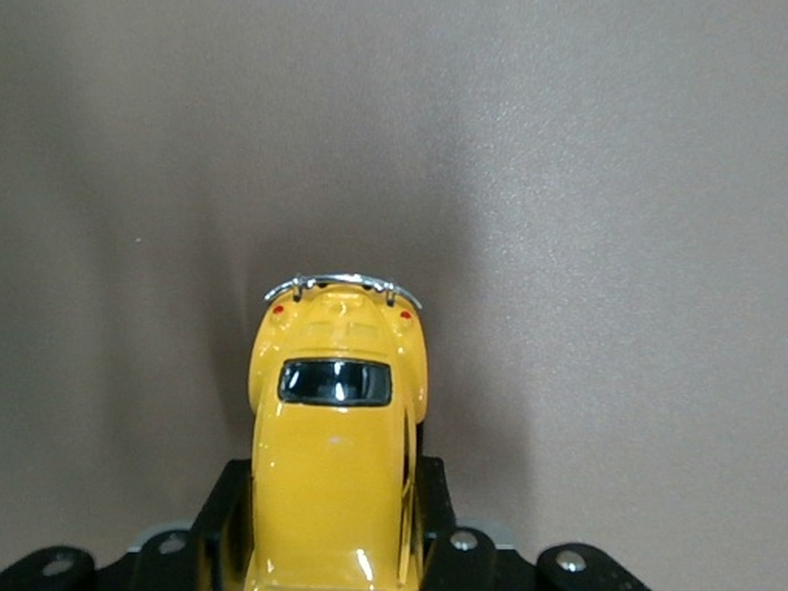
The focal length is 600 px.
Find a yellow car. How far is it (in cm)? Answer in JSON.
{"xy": [339, 358], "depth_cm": 13.4}
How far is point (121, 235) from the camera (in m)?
0.167
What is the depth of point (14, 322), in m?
0.172
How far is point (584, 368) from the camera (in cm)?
16.4
